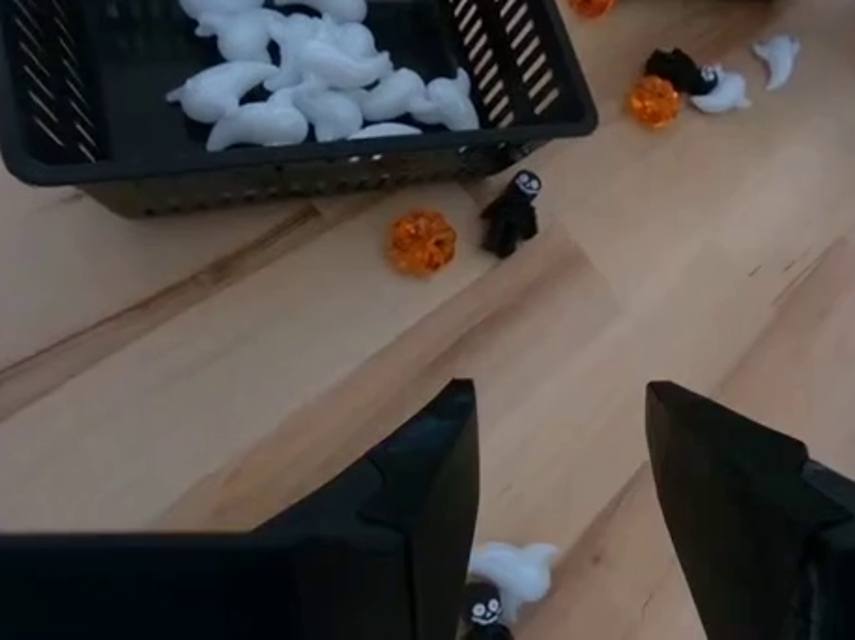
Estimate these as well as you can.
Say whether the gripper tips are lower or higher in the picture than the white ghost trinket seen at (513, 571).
higher
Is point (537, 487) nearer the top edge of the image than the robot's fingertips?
no
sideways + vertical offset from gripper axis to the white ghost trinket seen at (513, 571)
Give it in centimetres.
left 1.2 cm / down 8.5 cm
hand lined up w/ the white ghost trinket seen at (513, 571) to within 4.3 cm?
no
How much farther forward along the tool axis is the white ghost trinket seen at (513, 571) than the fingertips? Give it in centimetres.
5.1 cm
